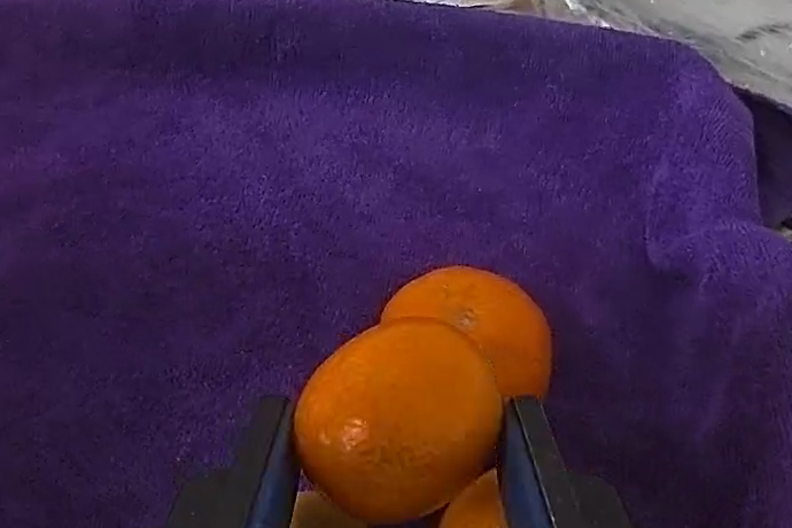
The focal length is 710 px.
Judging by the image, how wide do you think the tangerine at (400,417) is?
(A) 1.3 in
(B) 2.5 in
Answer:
A
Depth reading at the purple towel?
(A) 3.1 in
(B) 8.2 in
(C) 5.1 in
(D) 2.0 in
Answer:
B
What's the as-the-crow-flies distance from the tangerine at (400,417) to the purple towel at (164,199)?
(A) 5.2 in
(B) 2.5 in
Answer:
A
